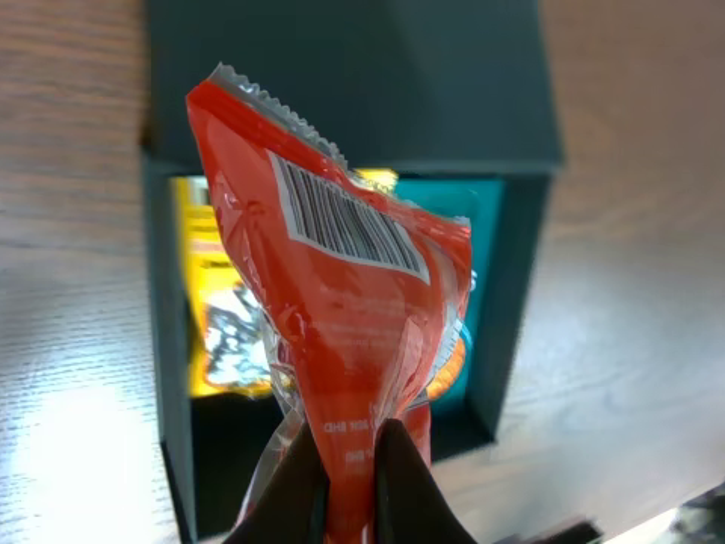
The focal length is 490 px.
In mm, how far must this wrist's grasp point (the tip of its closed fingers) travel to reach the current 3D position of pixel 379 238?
42

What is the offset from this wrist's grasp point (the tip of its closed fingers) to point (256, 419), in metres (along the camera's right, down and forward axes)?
(-0.062, 0.056, 0.203)

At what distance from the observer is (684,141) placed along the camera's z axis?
429mm

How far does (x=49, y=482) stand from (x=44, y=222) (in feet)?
0.502

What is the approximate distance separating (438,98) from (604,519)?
635 mm

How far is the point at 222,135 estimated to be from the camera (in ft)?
0.305

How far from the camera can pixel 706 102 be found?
1.387 feet

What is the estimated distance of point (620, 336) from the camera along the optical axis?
1.618 ft

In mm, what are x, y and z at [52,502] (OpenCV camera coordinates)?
(-180, 133, 275)

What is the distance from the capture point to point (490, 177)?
0.927 feet

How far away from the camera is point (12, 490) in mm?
263

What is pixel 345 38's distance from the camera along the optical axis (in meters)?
0.201

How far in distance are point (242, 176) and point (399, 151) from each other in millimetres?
128

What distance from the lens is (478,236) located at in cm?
29.3

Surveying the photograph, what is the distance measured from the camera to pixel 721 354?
0.619m

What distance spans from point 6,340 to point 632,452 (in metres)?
0.649

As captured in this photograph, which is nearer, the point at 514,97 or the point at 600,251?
the point at 514,97

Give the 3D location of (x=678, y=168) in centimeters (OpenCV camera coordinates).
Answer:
(27.9, -9.2, 43.8)

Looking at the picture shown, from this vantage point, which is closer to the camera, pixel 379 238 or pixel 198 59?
pixel 379 238

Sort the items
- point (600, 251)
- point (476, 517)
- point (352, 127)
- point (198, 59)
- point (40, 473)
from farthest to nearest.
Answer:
point (476, 517), point (600, 251), point (40, 473), point (352, 127), point (198, 59)

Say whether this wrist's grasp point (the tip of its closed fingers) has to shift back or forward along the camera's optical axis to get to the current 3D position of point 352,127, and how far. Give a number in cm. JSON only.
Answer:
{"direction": "forward", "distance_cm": 10.4}

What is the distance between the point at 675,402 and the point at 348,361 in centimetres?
66.3

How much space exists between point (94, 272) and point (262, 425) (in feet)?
0.428

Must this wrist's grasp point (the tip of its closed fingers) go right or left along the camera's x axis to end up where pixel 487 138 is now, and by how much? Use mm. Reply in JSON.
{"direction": "right", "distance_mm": 62}

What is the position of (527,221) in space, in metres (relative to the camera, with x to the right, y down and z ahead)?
(0.093, -0.029, 0.279)

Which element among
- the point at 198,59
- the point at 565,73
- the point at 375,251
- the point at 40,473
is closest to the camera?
the point at 375,251

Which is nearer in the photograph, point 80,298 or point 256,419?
point 80,298
